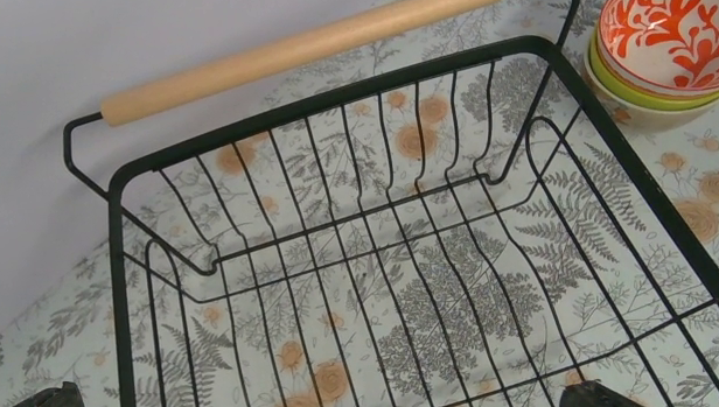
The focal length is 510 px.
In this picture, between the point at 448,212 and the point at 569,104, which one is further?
the point at 569,104

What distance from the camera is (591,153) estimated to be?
0.481 meters

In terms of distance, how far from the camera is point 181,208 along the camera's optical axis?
1.593 ft

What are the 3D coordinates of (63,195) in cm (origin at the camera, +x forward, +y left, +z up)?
(40.9, 25.4, 0.8)

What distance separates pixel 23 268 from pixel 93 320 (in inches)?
2.99

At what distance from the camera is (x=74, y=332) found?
0.431 meters

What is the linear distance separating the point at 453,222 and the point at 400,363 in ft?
0.437

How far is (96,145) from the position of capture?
16.02 inches

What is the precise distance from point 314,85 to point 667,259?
1.182ft

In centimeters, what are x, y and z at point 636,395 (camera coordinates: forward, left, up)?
(38.1, -20.2, -14.1)

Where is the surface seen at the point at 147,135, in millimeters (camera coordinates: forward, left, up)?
(445, 192, 62)

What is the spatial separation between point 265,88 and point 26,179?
0.251 metres

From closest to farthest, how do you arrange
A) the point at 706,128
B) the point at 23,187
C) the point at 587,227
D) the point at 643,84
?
the point at 23,187 < the point at 643,84 < the point at 587,227 < the point at 706,128

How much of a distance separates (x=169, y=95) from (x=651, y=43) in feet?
1.338

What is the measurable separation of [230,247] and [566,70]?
30.6cm

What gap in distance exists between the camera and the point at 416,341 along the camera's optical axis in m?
0.411

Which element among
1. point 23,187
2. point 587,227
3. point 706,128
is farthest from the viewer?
point 706,128

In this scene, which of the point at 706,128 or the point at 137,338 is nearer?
the point at 137,338

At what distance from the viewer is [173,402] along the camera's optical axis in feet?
1.305

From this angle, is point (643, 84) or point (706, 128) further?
point (706, 128)

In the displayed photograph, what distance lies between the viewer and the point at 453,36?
0.560 m

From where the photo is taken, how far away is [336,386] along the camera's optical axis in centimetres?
39.7

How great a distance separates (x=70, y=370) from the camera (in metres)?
0.415
